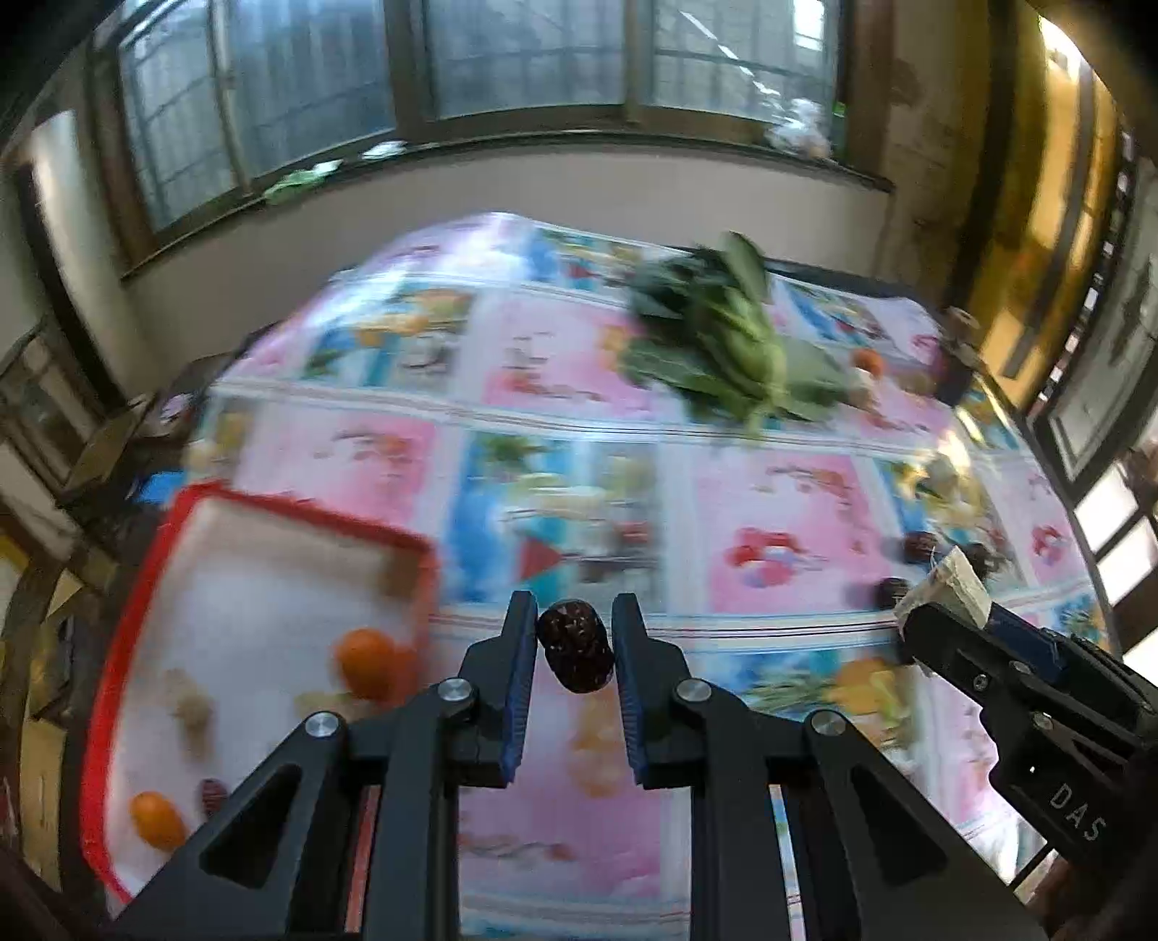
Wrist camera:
How many cm is the dark red date from the camera along each axis? The axes are x right, y down, z forward; give signed x, y, z.
(0.1, 3.8, 10.3)
